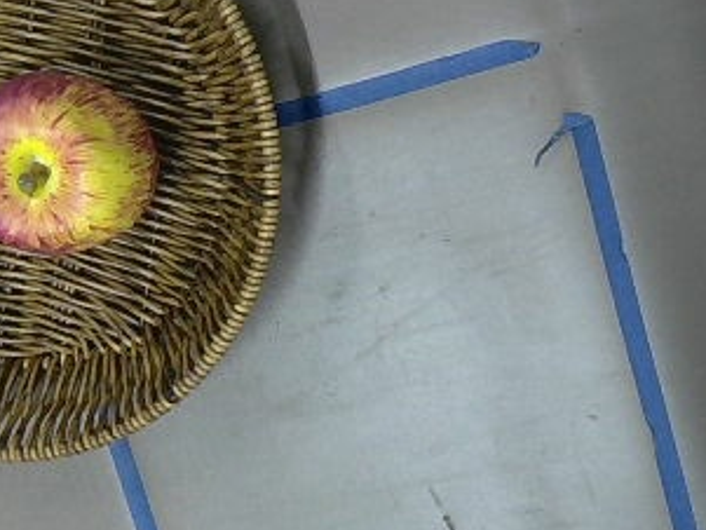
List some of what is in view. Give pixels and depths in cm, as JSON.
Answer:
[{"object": "apple", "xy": [52, 165], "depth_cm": 40.6}]

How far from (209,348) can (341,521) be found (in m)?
0.100

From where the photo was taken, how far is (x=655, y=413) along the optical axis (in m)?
0.424

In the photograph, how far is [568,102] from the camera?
0.409 meters

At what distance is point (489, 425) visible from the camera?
44.2 cm

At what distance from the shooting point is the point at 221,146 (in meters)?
0.435

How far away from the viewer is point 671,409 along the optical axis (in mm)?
423

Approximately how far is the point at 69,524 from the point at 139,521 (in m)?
0.031

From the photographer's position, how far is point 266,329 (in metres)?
0.456

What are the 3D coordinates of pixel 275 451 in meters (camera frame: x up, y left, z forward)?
(-0.077, 0.031, 0.466)

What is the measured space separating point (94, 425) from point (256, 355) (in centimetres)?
6.7

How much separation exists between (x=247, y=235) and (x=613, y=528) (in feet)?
0.616

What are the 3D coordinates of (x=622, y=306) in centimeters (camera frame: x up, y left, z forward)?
(-1.6, -10.5, 41.9)

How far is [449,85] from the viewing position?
1.376 ft

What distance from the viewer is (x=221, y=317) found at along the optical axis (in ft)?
1.396
